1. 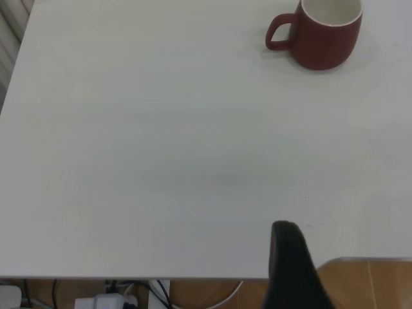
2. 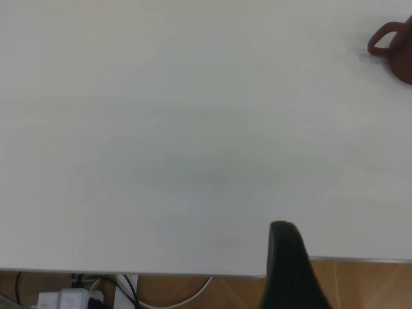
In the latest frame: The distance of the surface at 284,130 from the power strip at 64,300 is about one hundred thirty-four centimetres.
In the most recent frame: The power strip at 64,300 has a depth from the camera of one hundred fifty-four centimetres.
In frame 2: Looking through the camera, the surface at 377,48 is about fifty-eight centimetres away.
